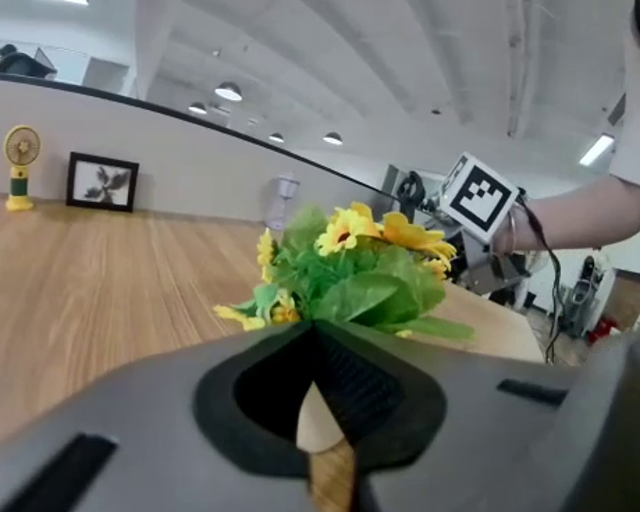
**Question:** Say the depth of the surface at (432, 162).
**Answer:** Estimated at 4.693 meters.

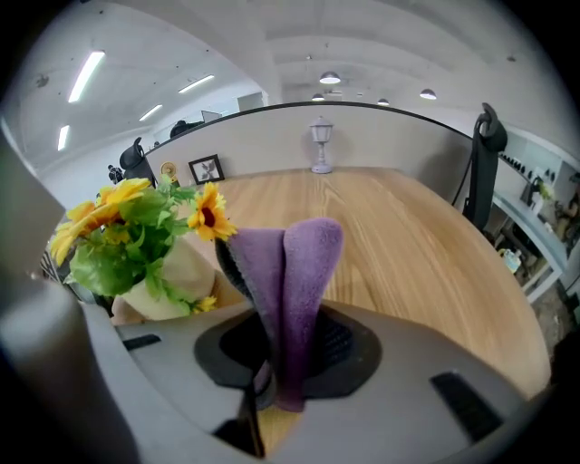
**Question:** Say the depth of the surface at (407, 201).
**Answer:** Estimated at 0.272 meters.

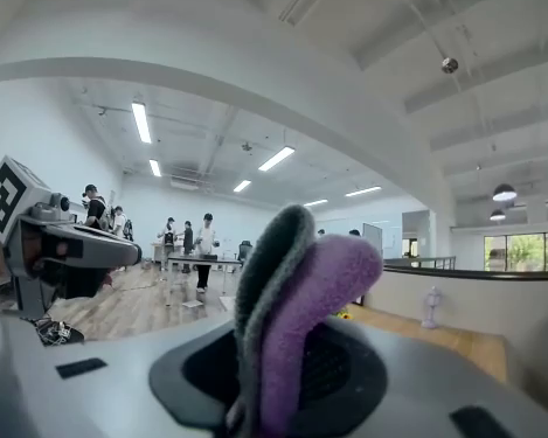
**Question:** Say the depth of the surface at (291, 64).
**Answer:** Estimated at 1.330 meters.

